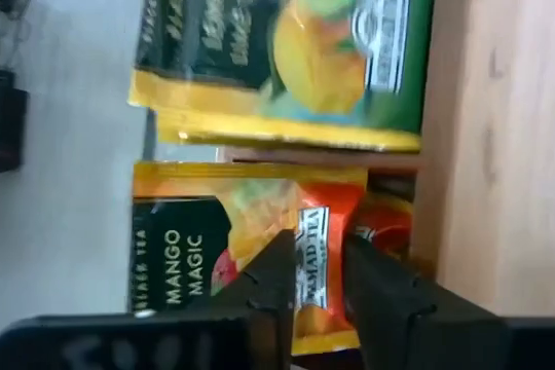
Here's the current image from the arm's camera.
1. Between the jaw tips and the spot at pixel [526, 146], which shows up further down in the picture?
the jaw tips
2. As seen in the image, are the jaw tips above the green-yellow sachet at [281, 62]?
no
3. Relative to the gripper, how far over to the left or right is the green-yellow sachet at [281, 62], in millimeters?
left: 14
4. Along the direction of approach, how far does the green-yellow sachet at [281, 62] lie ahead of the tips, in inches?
1.0
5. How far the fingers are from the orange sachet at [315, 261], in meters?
0.009
